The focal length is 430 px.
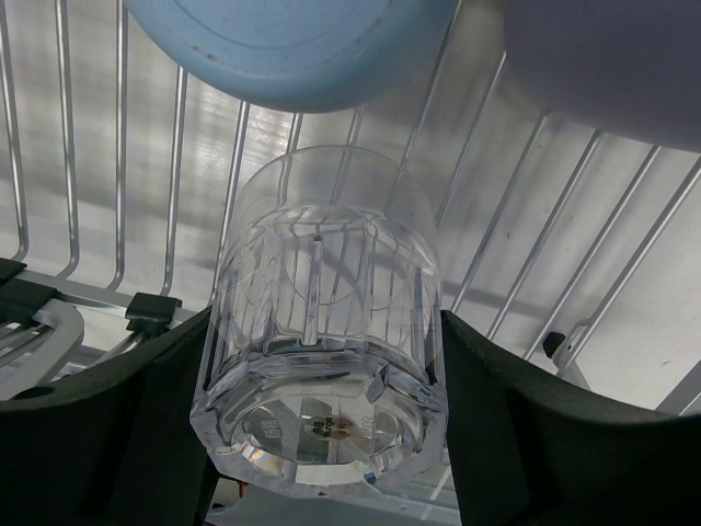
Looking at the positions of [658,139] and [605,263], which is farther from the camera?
[605,263]

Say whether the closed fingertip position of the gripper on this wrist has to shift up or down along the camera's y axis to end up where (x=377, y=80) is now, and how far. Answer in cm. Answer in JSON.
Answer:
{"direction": "up", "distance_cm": 4.9}

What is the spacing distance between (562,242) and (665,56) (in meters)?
0.177

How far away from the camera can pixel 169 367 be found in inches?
3.81

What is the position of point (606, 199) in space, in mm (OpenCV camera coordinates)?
(139, -35, 229)

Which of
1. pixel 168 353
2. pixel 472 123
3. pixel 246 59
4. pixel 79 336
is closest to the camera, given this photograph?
pixel 246 59

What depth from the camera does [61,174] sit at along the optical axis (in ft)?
0.780

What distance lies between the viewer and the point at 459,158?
0.221m

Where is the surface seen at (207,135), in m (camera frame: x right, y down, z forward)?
(-0.074, -0.068, 0.222)

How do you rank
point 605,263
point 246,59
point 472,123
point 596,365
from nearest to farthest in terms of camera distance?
1. point 246,59
2. point 472,123
3. point 605,263
4. point 596,365

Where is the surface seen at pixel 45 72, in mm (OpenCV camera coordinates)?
(-151, -96, 211)

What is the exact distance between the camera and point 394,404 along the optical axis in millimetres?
110

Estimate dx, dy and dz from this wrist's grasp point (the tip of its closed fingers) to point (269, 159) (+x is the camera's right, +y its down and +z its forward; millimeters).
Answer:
(-36, -74, 78)

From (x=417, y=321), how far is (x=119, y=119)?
0.635ft

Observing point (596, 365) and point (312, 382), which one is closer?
point (312, 382)

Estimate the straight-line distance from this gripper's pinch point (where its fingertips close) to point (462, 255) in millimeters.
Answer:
126

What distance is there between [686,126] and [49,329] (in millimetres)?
227

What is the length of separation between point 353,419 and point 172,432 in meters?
0.044

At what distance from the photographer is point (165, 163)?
0.231m

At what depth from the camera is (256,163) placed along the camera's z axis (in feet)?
0.749

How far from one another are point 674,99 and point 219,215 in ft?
0.697

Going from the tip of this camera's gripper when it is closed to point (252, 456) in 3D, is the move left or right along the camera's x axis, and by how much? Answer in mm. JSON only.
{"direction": "left", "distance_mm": 20}

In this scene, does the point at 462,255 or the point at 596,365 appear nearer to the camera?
the point at 462,255

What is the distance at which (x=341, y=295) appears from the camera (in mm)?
112

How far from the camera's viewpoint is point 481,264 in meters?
0.252

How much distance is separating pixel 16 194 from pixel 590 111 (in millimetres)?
288

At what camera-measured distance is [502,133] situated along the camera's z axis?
21.5 centimetres
